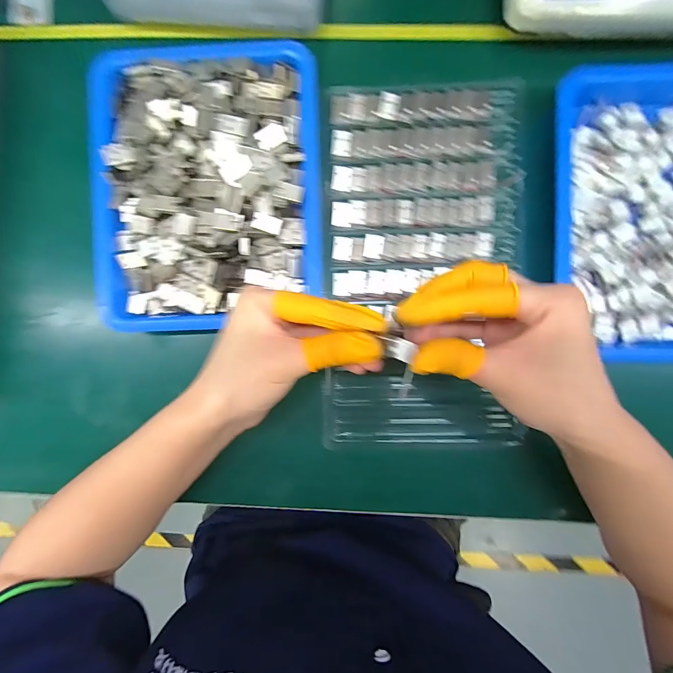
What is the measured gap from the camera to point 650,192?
286mm

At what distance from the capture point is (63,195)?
35.0 centimetres

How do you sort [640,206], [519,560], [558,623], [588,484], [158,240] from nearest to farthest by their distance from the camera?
[588,484]
[158,240]
[640,206]
[558,623]
[519,560]

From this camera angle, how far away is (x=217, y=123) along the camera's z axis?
0.260 meters

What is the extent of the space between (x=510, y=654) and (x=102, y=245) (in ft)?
1.379

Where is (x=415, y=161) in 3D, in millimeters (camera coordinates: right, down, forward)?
(62, -139, 287)

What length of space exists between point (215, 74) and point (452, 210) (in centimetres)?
20.6

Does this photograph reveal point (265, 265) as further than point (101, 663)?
Yes

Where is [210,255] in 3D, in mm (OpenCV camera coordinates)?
(-96, -61, 262)

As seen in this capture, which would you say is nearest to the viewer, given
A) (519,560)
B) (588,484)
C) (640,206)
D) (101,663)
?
(101,663)

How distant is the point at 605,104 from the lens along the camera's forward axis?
11.38 inches

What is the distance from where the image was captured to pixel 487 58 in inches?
12.62

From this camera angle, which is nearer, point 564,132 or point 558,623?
point 564,132

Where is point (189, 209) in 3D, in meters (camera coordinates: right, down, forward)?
(-0.109, -0.094, 0.258)

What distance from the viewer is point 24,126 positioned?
0.311m

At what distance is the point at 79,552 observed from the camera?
0.236 metres

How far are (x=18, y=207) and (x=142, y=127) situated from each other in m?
0.161

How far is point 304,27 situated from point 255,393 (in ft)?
0.978

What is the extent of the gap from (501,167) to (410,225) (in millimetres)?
84

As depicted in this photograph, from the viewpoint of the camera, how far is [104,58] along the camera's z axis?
0.908ft

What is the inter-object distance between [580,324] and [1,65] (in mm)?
468

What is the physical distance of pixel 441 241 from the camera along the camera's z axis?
0.935ft

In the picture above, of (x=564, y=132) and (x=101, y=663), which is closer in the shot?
(x=101, y=663)
